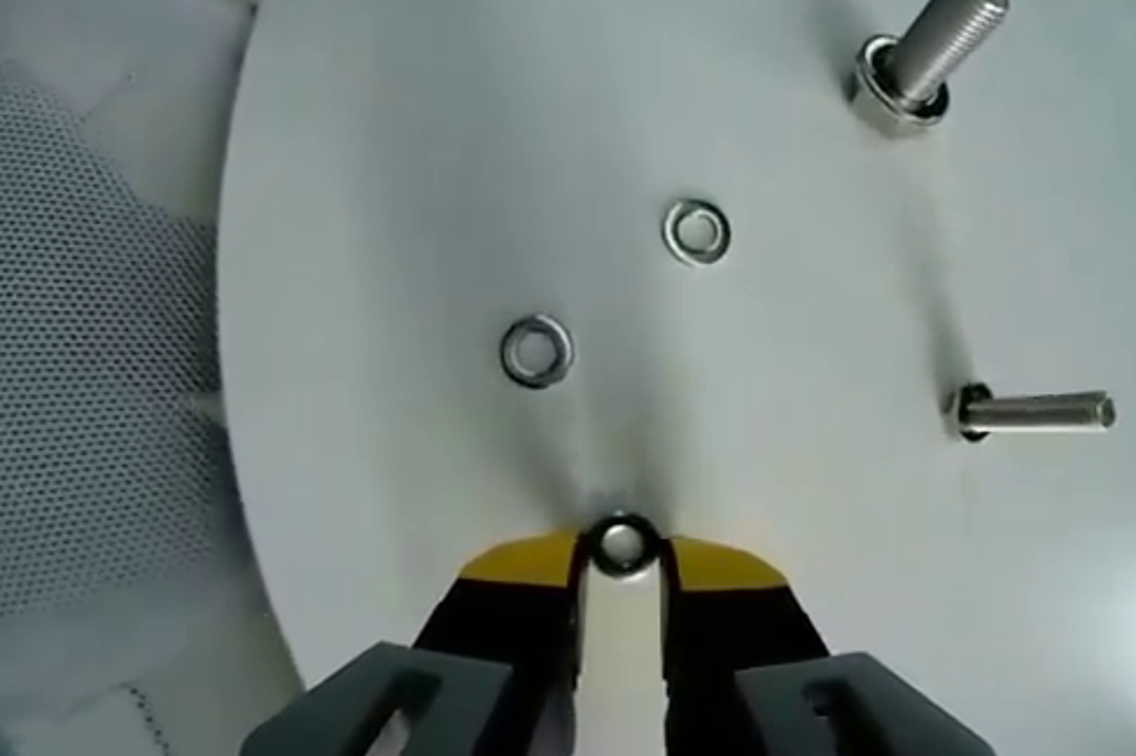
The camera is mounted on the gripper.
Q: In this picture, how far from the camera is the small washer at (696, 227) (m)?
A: 0.131 m.
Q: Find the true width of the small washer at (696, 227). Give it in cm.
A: 1.9 cm.
